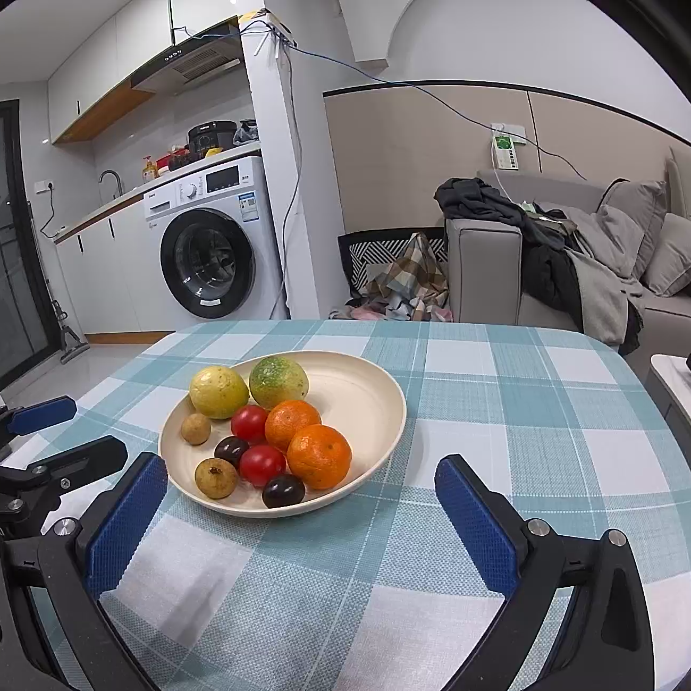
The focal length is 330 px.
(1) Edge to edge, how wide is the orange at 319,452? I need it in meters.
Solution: 0.041 m
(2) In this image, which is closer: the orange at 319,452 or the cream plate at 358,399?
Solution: the orange
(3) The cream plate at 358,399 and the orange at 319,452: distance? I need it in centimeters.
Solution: 10.1 cm
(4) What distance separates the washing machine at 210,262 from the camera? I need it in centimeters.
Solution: 158.6 cm
